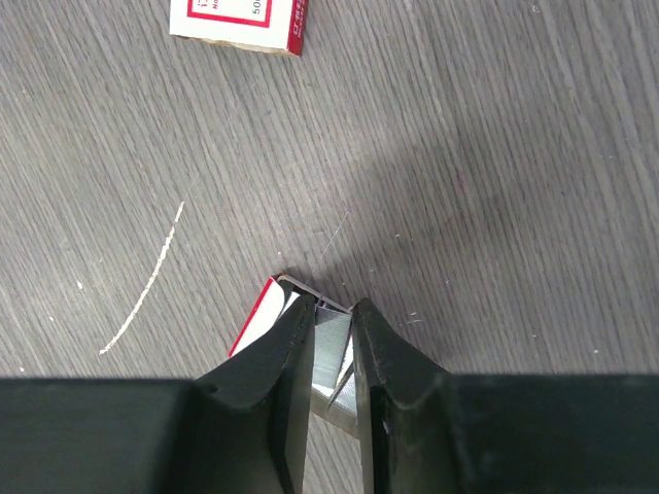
<question>For this frame, decide whether the end effector is aligned with the white-and-red box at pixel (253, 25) to within 3 cm.</question>
<answer>No</answer>
<question>What forward advance puts the fingertips level with the white-and-red box? A rough figure will do.</question>
<answer>About 6 cm</answer>
